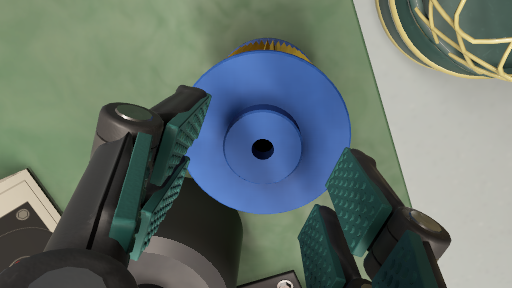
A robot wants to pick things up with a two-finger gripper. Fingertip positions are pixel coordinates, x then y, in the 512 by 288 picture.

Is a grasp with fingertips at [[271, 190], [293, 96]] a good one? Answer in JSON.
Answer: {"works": true}

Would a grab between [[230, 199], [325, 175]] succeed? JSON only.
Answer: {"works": false, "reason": "slips"}

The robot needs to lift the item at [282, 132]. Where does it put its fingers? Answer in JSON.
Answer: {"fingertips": [[205, 138], [323, 146]]}

